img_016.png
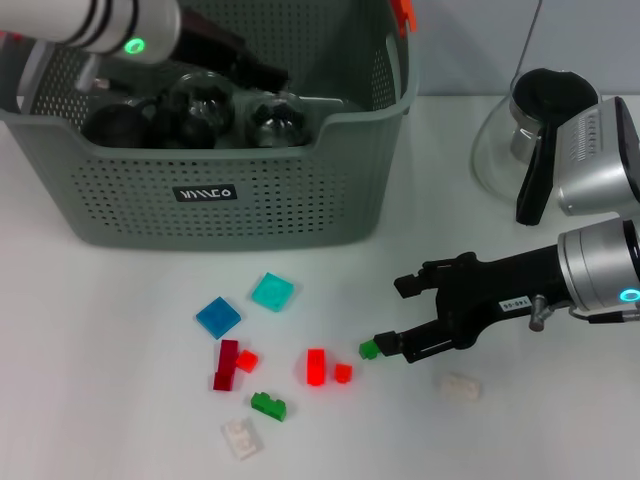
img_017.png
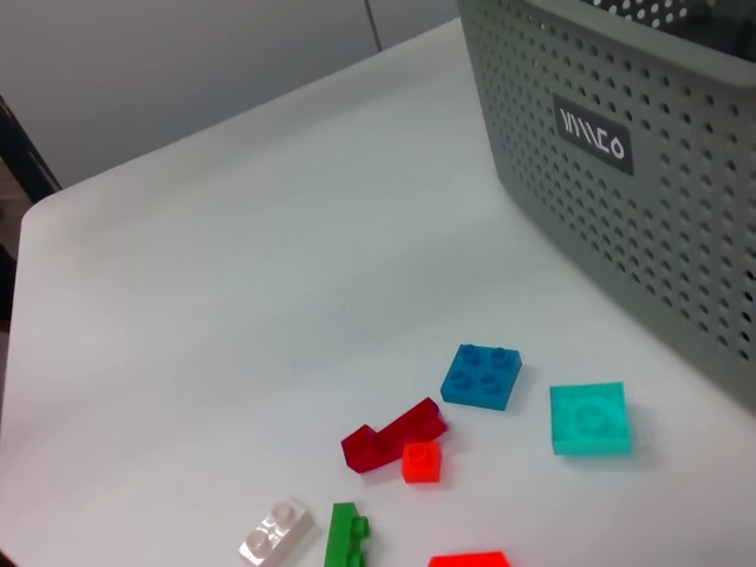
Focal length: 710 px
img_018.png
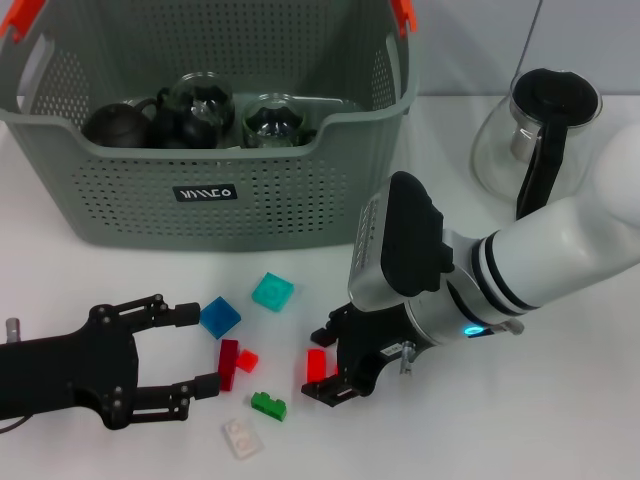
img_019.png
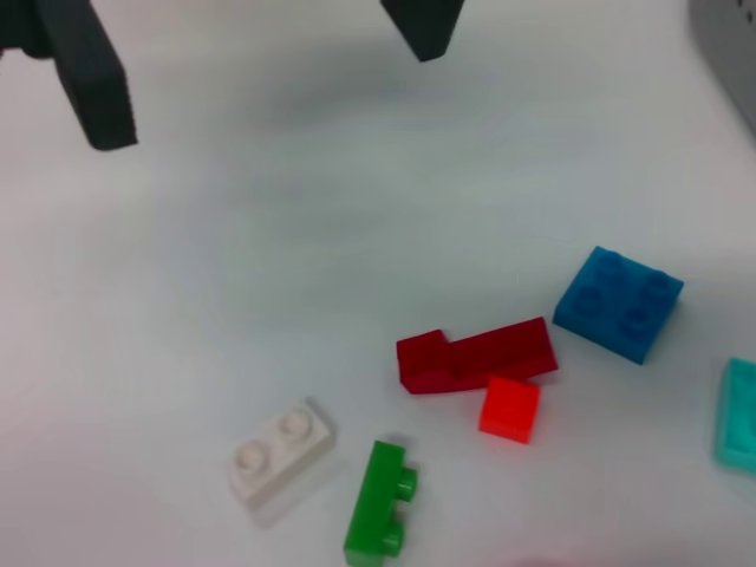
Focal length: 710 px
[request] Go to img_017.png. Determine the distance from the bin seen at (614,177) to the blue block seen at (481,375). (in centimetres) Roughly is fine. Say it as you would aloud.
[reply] Eleven centimetres.
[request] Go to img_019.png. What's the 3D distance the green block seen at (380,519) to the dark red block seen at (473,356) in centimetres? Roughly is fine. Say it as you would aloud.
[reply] Six centimetres.
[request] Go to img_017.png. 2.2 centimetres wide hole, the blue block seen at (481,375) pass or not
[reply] No.
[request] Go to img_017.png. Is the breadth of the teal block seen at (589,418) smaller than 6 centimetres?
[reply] Yes.
